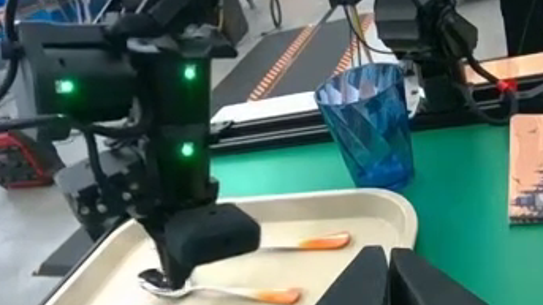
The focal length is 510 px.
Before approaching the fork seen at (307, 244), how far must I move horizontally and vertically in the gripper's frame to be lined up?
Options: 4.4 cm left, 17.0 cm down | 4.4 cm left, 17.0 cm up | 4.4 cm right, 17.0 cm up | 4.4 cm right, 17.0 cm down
4.4 cm left, 17.0 cm down
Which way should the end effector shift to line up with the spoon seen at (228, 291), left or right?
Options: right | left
left
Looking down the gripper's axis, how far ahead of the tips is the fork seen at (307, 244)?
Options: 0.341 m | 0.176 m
0.341 m
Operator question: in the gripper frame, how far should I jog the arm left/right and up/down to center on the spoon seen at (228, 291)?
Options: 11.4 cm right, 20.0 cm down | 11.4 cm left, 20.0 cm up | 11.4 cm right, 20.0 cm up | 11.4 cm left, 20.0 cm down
11.4 cm left, 20.0 cm down
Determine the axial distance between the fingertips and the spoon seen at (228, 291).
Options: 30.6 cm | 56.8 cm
30.6 cm
